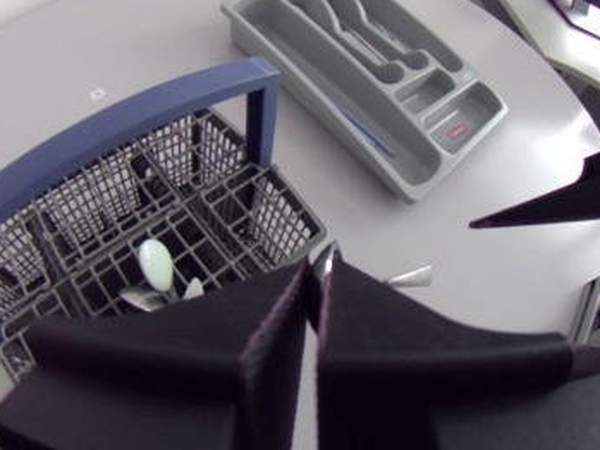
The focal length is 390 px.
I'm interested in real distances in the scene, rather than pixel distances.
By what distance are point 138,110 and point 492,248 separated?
0.41 meters

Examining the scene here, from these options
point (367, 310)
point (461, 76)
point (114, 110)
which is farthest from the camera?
point (461, 76)

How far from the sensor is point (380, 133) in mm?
466

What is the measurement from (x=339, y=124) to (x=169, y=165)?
0.689 ft

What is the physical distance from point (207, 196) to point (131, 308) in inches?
3.42

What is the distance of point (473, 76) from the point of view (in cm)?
51.8

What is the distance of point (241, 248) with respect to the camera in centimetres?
23.6

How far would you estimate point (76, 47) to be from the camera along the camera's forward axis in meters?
0.44

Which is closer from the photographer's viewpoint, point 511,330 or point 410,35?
point 511,330

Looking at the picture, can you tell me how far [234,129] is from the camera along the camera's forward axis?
0.892 ft

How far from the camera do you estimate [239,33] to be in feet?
1.52

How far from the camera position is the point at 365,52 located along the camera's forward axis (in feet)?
1.69

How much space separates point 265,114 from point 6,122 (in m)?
0.37

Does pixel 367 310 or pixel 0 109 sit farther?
pixel 0 109

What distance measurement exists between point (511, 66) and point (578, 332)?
0.54m

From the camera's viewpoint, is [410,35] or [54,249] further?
[410,35]

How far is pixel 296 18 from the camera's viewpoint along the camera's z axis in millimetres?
471

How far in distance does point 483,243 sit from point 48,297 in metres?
0.43

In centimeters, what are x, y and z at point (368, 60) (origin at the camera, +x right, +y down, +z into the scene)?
(9.5, -22.8, 50.3)

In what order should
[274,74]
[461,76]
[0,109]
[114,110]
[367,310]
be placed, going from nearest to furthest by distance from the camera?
1. [367,310]
2. [114,110]
3. [274,74]
4. [0,109]
5. [461,76]

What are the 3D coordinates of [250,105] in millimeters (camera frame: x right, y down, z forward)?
(-30, -69, 218)

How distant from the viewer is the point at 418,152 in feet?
1.47

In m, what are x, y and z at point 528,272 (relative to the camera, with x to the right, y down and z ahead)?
(0.278, 0.067, 0.420)
